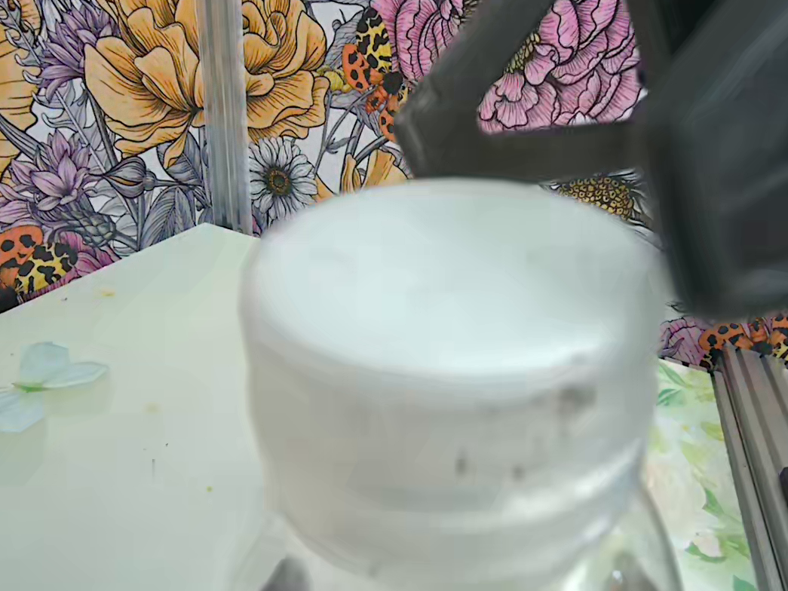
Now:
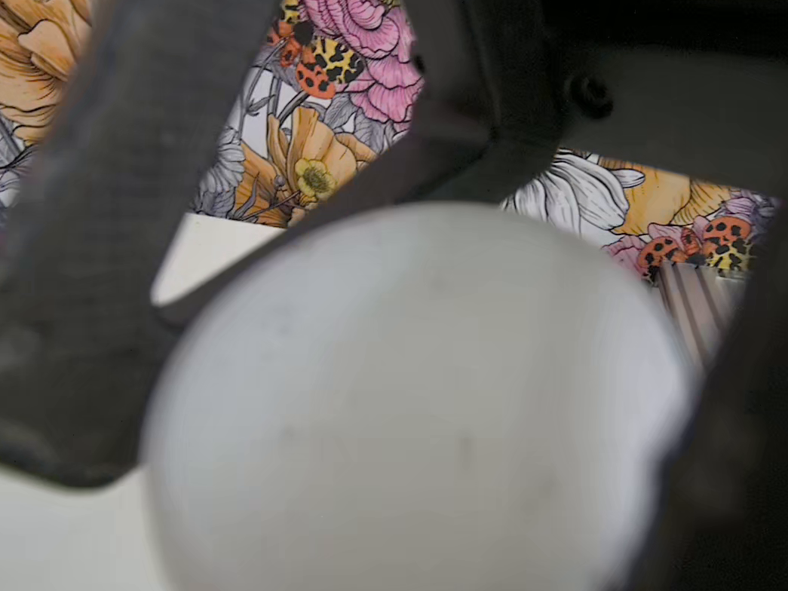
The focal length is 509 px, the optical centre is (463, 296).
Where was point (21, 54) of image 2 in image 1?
[134, 74]
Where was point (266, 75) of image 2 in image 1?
[350, 117]
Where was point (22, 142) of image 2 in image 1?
[120, 154]
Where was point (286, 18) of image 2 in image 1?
[378, 67]
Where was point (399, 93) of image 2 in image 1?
hidden
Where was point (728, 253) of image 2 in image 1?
out of view
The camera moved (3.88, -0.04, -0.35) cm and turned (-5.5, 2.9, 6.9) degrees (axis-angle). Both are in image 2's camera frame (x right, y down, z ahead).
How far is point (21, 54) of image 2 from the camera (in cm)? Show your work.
Same point in image 1: (134, 74)
Lens distortion: small, but non-square pixels can throw off triangulation
Estimated depth ≈ 54.7 cm
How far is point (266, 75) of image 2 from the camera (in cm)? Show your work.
Same point in image 1: (350, 117)
Lens distortion: small, but non-square pixels can throw off triangulation
Estimated depth ≈ 65.3 cm
